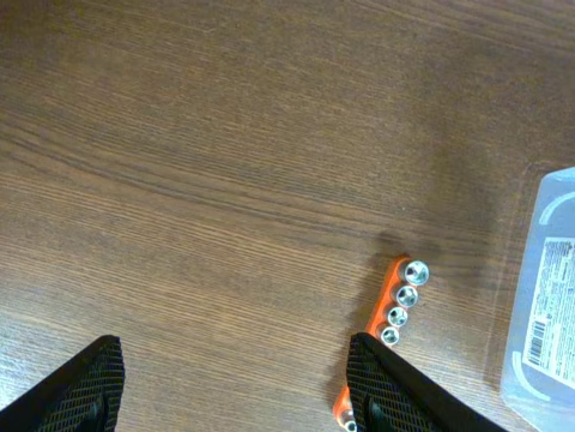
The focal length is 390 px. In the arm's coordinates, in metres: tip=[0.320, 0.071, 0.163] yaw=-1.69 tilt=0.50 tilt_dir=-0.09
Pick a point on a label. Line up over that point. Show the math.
Label: at (573, 301)
Where the gripper would land: (239, 276)
Gap right in the picture ≈ 0.174 m
Gap up in the picture ≈ -0.003 m
Picture right, in the arm's axes = (cos(yaw), sin(yaw)) = (cos(-1.69), sin(-1.69)) = (-0.119, -0.993)
Picture up, in the arm's axes = (-sin(yaw), cos(yaw)) = (0.993, -0.119)
Move = gap right * picture right + gap up * picture up = 0.174 * (-0.119, -0.993) + (-0.003) * (0.993, -0.119) = (-0.024, -0.172) m
Target = tip + move = (0.320, 0.071) + (-0.024, -0.172) = (0.296, -0.101) m
Length of the move = sqrt((-0.024)^2 + (-0.172)^2) = 0.174 m
Lined up before the move (within 0.02 m)? 0.174 >= 0.02, so no
